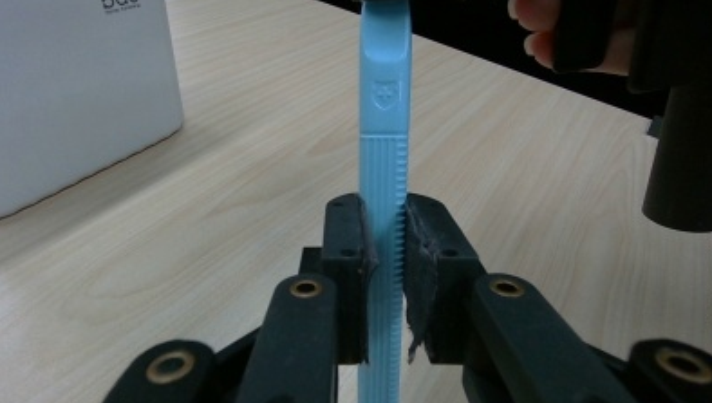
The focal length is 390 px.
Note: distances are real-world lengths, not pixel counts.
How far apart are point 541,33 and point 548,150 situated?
22.3 cm

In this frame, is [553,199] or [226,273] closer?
[226,273]

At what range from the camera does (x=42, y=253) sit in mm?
195

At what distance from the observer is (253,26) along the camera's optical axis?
442mm

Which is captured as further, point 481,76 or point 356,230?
point 481,76

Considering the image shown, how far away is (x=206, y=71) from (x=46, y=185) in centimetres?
18.0

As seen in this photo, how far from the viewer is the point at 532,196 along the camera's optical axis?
282 millimetres

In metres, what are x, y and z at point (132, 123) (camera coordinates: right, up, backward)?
(-0.139, 0.049, -0.242)

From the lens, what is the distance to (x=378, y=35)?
0.272 ft

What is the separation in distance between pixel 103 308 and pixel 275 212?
99 millimetres

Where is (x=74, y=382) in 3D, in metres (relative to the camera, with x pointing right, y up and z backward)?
(-0.113, -0.073, -0.155)

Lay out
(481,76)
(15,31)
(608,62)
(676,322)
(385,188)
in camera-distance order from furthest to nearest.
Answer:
(481,76) → (676,322) → (15,31) → (608,62) → (385,188)

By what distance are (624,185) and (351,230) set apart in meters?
0.310

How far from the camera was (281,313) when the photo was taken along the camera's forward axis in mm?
61

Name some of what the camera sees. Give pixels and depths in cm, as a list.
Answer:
- pale blue toothbrush (384, 163): 8.8 cm

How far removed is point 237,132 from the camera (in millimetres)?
291

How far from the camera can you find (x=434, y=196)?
268 millimetres

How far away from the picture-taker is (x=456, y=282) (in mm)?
71
